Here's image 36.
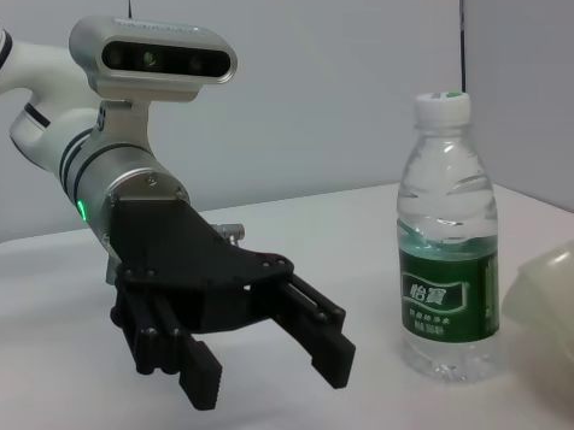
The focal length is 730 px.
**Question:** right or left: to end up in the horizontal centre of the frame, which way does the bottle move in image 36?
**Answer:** Left

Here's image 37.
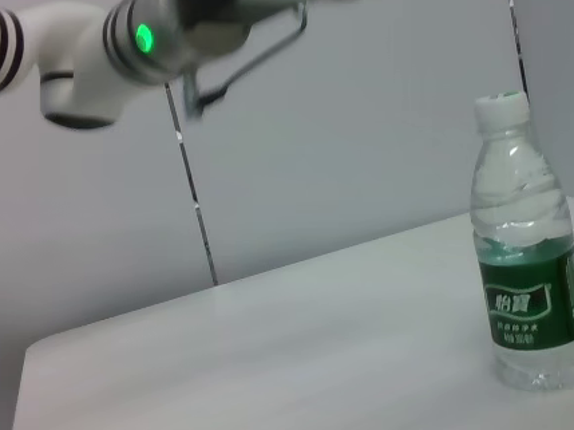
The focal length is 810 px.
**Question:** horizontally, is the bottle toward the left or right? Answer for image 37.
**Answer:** Right

